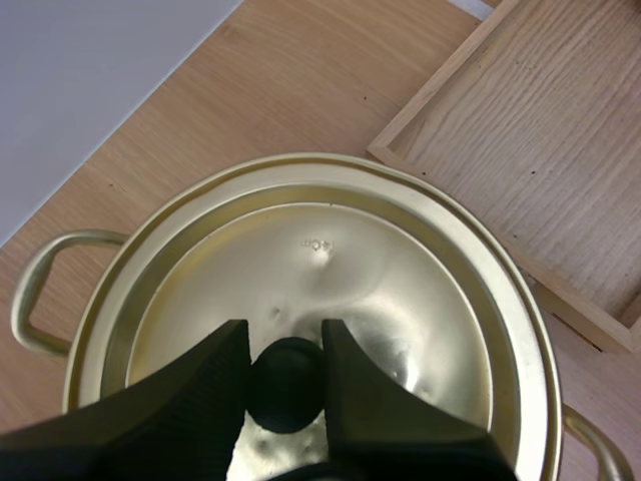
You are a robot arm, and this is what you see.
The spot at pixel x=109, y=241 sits 0.163 metres from the camera.
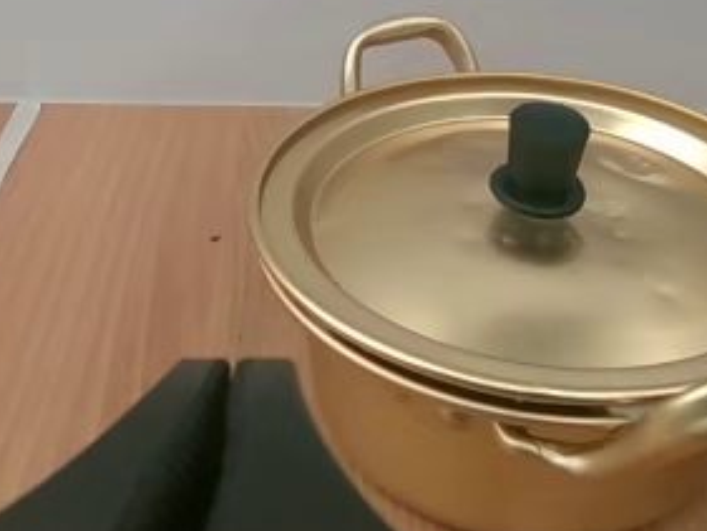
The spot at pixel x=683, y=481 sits 0.272 metres from the camera.
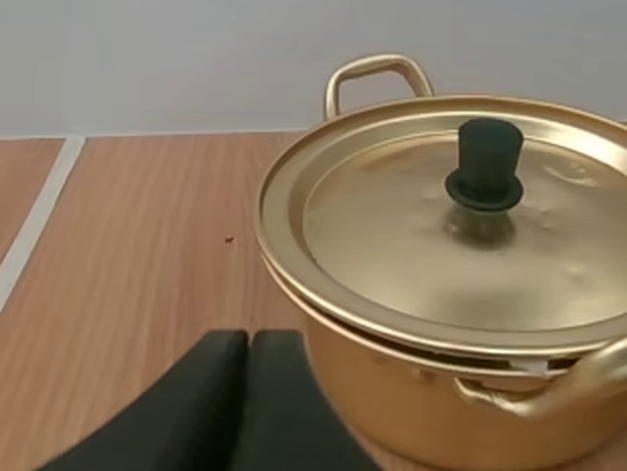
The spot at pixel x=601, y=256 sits 0.257 metres from the camera.
